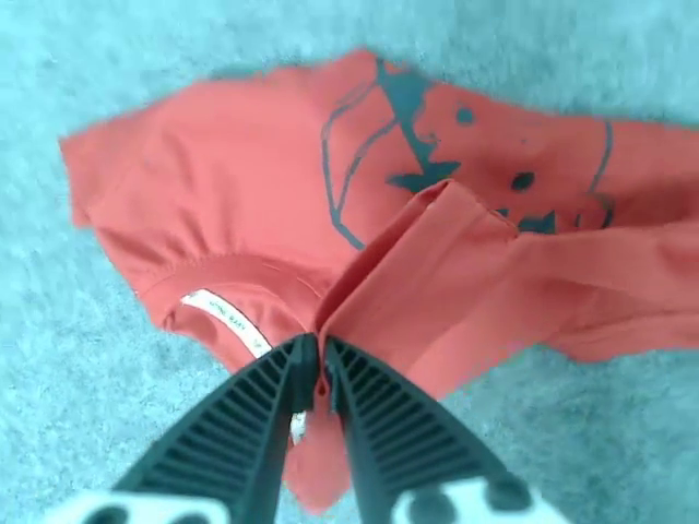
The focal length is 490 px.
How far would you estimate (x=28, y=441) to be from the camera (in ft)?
0.921

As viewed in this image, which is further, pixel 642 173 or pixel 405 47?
pixel 405 47

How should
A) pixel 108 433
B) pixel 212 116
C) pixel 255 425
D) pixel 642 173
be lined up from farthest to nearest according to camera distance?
1. pixel 108 433
2. pixel 212 116
3. pixel 642 173
4. pixel 255 425

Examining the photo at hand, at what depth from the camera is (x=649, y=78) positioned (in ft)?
0.788

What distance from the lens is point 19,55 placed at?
0.276 metres

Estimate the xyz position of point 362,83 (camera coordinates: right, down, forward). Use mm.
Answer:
(7, -85, 235)

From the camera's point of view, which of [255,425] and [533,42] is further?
[533,42]

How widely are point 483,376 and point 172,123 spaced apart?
0.202 meters

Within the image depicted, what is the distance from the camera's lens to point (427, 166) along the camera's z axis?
0.213m

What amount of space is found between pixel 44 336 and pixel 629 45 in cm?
34.4

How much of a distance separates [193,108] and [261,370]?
0.573ft

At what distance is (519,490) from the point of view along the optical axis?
75 millimetres

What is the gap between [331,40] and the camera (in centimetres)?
25.7

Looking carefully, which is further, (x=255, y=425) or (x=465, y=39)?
(x=465, y=39)

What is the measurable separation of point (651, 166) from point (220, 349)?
0.212 metres

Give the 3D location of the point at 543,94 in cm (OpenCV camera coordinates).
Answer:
(9.7, -8.4, 24.6)

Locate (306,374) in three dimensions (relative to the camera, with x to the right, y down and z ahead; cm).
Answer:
(-1.0, 2.7, 12.0)

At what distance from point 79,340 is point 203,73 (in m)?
0.162

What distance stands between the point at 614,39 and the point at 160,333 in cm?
27.7

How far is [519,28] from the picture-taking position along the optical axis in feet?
0.808

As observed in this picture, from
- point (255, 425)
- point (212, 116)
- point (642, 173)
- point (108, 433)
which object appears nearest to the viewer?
point (255, 425)

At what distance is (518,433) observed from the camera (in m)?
0.252

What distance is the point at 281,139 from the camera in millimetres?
224
